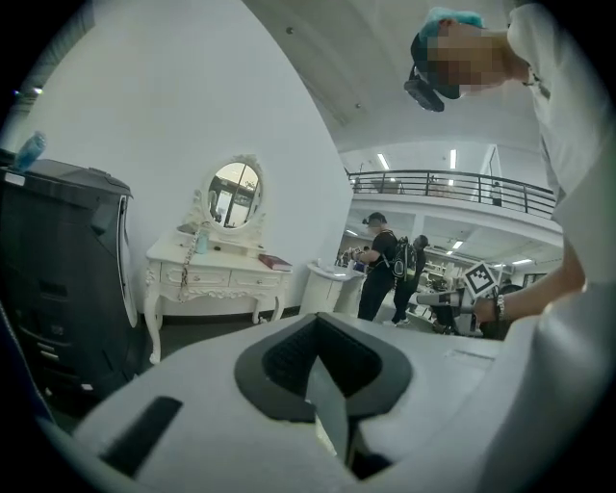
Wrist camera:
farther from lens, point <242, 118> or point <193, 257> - point <242, 118>
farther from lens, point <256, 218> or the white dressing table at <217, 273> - point <256, 218>
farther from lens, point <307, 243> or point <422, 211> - point <422, 211>
